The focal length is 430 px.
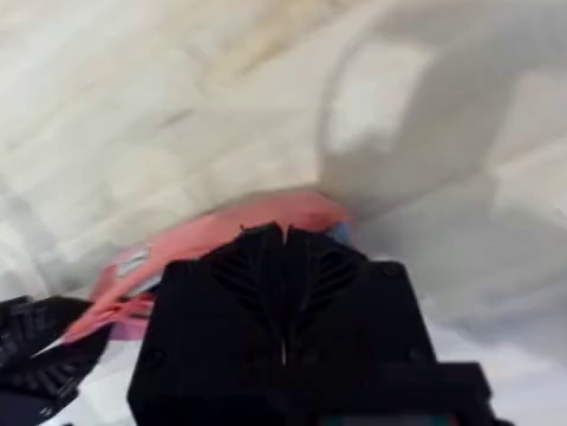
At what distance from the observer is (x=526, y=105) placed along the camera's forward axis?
0.928ft

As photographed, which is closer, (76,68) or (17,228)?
(76,68)

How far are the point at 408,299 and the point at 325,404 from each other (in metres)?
0.05

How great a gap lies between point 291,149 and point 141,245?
0.496ft

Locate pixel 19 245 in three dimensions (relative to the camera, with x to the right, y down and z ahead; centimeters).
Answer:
(-26.2, 3.2, 42.7)

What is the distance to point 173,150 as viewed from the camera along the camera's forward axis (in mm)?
360

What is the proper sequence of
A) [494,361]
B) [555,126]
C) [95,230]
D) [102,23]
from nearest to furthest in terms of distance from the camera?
1. [555,126]
2. [494,361]
3. [102,23]
4. [95,230]

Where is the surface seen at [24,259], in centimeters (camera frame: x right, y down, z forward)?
(-25.8, 4.6, 42.9)

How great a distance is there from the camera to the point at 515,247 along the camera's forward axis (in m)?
0.30

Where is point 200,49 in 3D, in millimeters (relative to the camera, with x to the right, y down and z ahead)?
(-65, -127, 334)

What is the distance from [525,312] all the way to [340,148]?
176 millimetres

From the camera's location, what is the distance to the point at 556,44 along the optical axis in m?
0.27

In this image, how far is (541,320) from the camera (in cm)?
30.8

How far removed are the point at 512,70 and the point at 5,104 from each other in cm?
42.2

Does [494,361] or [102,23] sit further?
[102,23]

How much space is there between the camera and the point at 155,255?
321mm

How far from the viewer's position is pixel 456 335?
12.86 inches

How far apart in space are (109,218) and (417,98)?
0.28 meters

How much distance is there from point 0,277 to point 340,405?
46.2 cm

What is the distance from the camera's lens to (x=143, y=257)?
0.33 metres

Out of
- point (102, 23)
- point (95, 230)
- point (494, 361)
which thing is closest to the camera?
point (494, 361)

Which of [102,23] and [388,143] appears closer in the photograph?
[388,143]

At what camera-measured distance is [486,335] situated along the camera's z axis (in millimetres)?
321
